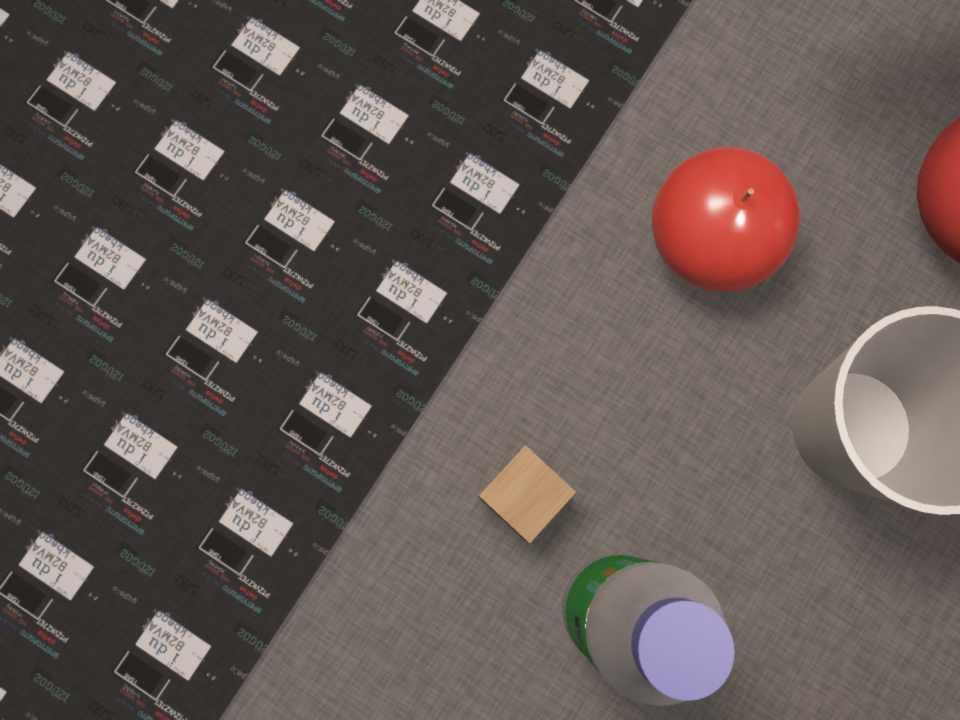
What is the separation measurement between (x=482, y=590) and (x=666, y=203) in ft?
0.62

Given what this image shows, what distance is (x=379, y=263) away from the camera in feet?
3.95

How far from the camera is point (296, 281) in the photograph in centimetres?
119.7

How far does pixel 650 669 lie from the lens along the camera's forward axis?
0.988ft

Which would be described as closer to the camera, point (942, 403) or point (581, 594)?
point (581, 594)

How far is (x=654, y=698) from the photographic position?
0.33 metres

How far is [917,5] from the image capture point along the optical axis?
486mm

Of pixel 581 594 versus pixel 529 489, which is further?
pixel 529 489

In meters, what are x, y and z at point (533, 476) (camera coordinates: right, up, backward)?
(0.023, -0.050, -0.415)

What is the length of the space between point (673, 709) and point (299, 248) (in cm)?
88.4

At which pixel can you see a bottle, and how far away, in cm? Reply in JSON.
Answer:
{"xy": [648, 629], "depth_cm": 30.3}

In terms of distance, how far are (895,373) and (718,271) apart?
3.87 inches

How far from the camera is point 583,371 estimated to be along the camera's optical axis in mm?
452

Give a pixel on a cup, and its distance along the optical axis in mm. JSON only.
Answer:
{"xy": [890, 413], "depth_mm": 449}

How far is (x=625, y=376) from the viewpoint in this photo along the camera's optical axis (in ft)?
1.49

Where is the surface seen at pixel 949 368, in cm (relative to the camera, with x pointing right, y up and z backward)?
(19.7, -0.4, -40.8)

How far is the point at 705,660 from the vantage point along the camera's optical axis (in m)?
0.30

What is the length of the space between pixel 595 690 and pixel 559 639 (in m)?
0.03

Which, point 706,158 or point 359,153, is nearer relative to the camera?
point 706,158
